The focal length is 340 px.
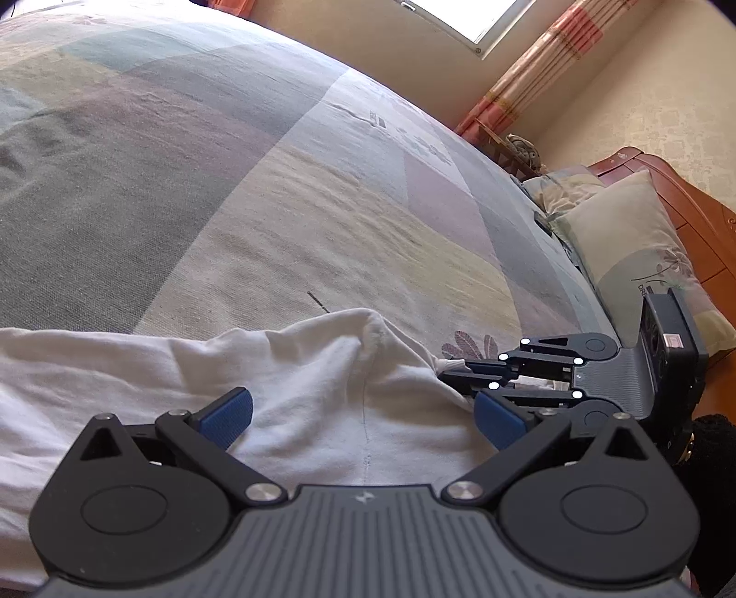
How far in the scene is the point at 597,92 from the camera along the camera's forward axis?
5.068ft

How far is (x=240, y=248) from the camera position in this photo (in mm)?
221

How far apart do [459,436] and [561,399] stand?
0.078 metres

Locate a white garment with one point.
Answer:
[285, 368]

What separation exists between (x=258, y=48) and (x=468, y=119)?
5.629 feet

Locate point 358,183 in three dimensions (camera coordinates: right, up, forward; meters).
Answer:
(-0.007, 0.146, 0.376)

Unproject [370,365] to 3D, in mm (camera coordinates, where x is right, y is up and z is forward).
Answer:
(4, -35, 215)

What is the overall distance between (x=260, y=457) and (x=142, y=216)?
168mm

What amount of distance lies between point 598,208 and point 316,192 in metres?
0.996

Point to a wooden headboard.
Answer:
(690, 207)

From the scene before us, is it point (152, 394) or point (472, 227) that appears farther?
point (472, 227)

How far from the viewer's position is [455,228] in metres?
0.462

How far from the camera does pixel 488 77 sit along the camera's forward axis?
1.785 meters

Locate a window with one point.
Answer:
(465, 18)

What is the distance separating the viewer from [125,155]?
0.204 metres

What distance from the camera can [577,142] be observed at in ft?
5.405

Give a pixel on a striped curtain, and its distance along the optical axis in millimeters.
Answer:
(538, 69), 1546 millimeters

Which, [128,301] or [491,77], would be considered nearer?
[128,301]

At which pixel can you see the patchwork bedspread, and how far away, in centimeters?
(321, 207), 30.4 centimeters

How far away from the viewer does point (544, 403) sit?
0.206m

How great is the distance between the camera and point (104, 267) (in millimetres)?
152

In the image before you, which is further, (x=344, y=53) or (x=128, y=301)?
(x=344, y=53)
